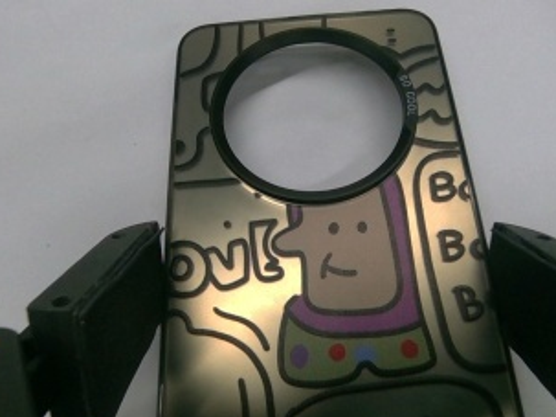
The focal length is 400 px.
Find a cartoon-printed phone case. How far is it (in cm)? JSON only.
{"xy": [333, 344], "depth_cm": 8.1}
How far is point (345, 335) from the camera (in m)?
0.08
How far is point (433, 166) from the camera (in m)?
0.09
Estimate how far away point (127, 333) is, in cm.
7.3
